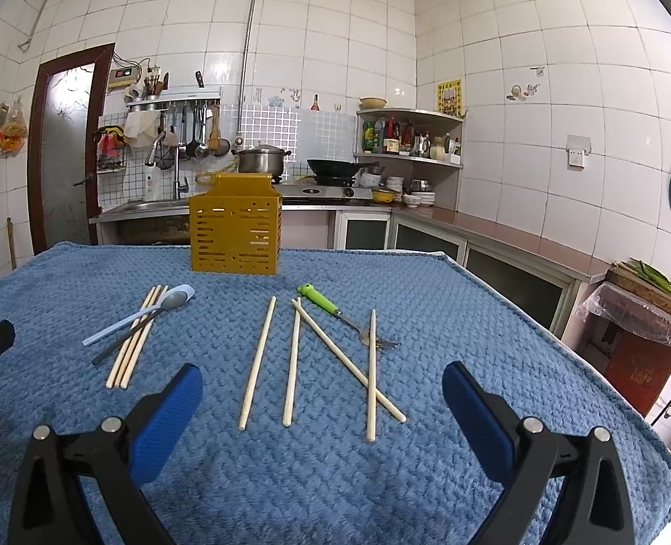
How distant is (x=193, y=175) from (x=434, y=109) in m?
1.752

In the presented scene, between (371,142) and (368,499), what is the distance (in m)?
2.047

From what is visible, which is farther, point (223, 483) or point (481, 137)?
point (481, 137)

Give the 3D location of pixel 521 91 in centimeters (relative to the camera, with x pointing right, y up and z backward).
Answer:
(107.3, 103.0, -115.9)

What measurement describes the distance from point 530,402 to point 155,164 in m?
1.897

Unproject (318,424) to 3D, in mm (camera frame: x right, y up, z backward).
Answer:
(-12, -118, -203)

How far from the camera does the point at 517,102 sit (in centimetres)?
120.4

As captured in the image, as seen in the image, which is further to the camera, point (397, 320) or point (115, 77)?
point (115, 77)

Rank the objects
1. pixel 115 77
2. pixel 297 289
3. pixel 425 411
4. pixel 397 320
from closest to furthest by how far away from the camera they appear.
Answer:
pixel 425 411 → pixel 397 320 → pixel 297 289 → pixel 115 77

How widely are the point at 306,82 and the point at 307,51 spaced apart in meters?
0.253

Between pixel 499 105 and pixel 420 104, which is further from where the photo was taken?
pixel 420 104

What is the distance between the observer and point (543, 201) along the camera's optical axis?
1211mm

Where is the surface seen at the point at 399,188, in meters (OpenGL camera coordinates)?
(0.457, 0.600, -1.982)

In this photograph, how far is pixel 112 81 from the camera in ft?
3.591

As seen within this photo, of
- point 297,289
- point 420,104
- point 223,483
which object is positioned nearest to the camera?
point 223,483

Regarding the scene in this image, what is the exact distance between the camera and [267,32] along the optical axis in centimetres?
140.8

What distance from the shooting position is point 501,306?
1.451 ft

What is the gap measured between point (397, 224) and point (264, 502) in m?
1.478

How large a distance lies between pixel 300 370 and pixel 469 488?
0.186m

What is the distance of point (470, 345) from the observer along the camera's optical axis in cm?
32.6

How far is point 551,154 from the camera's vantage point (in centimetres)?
110.2

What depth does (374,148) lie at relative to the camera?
6.193 ft

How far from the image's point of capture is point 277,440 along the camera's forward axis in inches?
7.23
